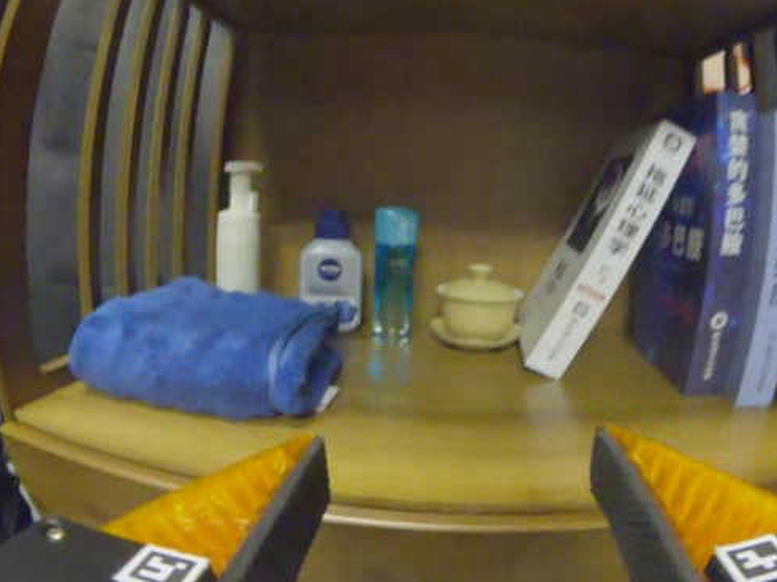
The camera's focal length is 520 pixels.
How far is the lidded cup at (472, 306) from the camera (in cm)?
47.4
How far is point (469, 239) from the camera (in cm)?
56.5
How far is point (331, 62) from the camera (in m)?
0.543
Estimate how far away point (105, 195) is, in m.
0.322
